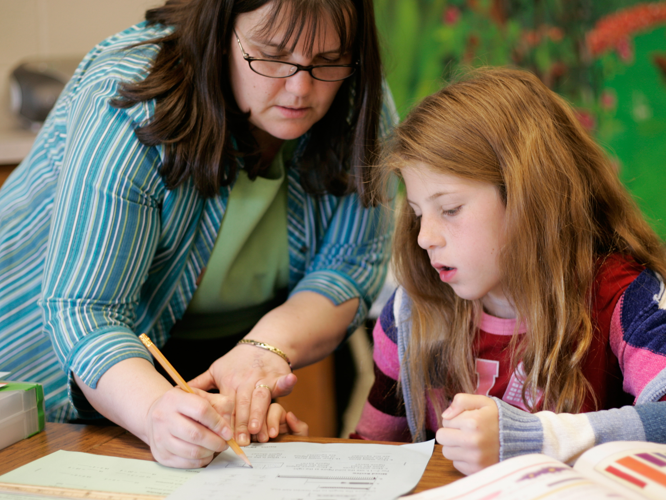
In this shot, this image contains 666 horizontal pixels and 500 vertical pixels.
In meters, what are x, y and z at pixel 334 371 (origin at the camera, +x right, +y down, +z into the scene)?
(0.01, 0.41, 2.21)

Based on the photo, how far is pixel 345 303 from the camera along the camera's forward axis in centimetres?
109

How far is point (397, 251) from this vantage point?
1.05 m

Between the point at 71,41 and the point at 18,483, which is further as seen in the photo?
the point at 71,41

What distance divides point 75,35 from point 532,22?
176 cm

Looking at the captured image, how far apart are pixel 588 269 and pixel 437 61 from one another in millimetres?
1694

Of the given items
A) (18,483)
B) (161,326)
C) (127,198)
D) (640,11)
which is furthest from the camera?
(640,11)

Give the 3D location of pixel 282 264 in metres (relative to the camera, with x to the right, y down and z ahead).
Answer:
(-0.09, 0.03, 1.14)

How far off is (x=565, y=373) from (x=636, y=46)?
6.46 ft

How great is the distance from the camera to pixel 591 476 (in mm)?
567

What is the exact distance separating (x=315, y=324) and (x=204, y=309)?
0.66 feet

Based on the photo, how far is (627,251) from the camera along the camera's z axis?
2.96 ft

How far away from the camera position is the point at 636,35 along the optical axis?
2.39 m

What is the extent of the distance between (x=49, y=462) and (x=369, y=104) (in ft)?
2.20

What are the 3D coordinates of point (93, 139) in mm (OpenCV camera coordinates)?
(-328, -151, 885)

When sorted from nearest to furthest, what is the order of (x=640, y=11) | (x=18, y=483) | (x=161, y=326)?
(x=18, y=483), (x=161, y=326), (x=640, y=11)

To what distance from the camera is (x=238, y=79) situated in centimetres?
94

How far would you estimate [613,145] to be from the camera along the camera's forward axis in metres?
2.50

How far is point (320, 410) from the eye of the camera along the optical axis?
2.14 m

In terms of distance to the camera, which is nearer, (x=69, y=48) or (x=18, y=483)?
(x=18, y=483)

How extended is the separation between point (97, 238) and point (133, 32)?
39 centimetres

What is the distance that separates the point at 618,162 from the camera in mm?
2497

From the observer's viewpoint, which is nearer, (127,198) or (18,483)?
(18,483)
